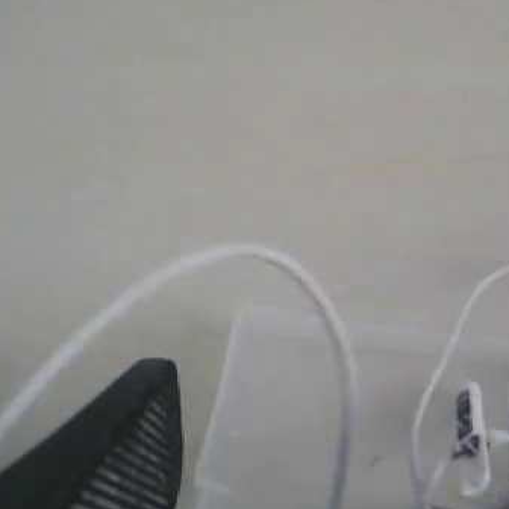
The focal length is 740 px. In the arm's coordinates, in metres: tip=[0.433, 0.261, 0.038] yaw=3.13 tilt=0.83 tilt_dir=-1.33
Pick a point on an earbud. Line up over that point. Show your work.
Earbud: pixel (468, 437)
Where the gripper would land: (415, 458)
Error right in the picture ≈ 0.013 m
Error up in the picture ≈ 0.005 m
Picture right, in the arm's axes = (cos(yaw), sin(yaw)) = (cos(3.13), sin(3.13)) = (-1.000, 0.012)
Picture up, in the arm's axes = (-sin(yaw), cos(yaw)) = (-0.012, -1.000)
Move = error right * picture right + error up * picture up = 0.013 * (-1.000, 0.012) + 0.005 * (-0.012, -1.000) = (-0.013, -0.005) m
Goal = tip + move = (0.433, 0.261) + (-0.013, -0.005) = (0.420, 0.256) m
Length of the move = sqrt((-0.013)^2 + (-0.005)^2) = 0.014 m
Already lined up (within 0.02 m)? 0.014 < 0.02, so yes
